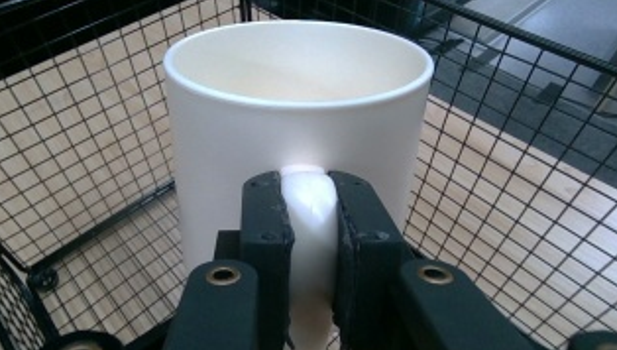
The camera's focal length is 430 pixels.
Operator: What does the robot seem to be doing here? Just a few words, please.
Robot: Gripping a mug by its handle
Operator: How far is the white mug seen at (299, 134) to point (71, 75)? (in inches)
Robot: 16.5 inches
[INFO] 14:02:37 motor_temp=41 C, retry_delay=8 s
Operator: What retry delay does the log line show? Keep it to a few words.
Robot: 8 seconds
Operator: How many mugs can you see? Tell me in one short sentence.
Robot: There is one mug.
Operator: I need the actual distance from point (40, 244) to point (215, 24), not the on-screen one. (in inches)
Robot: 12.4 inches
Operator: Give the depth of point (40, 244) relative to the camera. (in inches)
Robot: 11.1 inches
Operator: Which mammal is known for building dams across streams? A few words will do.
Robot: The beaver
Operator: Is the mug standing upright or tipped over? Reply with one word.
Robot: Upright
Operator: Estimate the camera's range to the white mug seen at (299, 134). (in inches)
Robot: 3.6 inches
